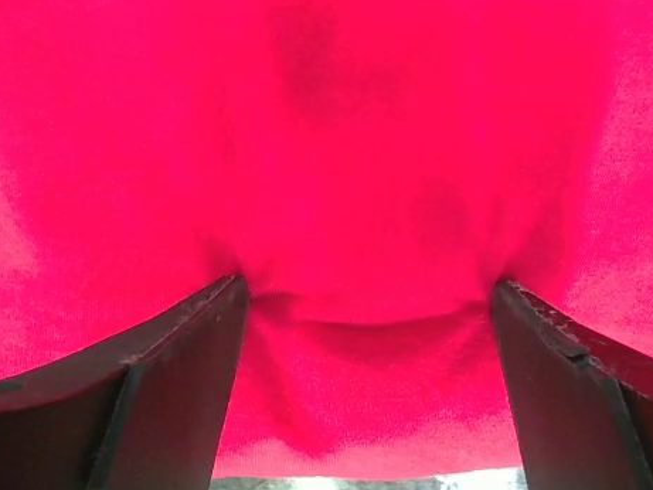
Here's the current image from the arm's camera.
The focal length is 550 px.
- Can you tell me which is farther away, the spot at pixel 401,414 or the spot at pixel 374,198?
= spot at pixel 401,414
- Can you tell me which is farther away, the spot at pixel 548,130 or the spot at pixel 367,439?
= spot at pixel 367,439
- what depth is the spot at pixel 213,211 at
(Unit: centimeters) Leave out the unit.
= 14.6
